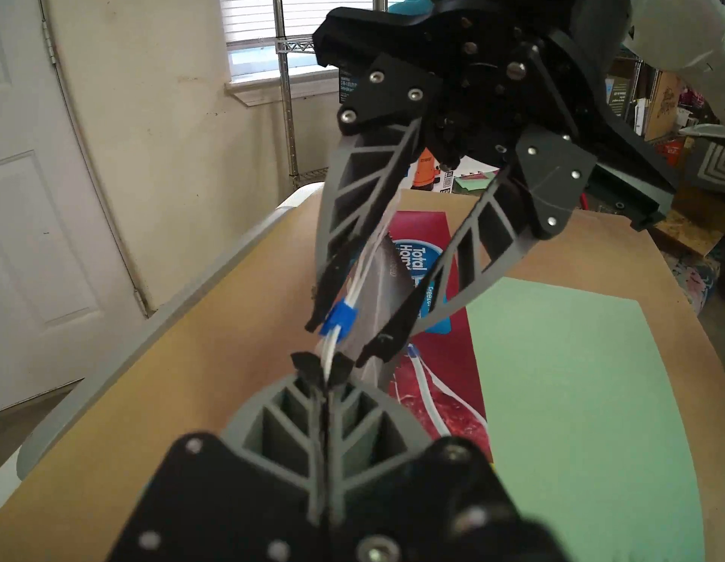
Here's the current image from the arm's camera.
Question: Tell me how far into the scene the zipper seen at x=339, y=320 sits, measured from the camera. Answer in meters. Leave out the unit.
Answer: 0.122

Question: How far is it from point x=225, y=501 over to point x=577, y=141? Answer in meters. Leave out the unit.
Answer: 0.153

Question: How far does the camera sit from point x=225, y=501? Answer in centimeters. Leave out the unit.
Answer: 6.0

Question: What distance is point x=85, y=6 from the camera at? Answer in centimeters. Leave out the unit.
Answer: 64.1

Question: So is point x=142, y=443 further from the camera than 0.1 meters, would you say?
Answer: Yes

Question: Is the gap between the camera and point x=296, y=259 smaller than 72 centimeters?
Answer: Yes

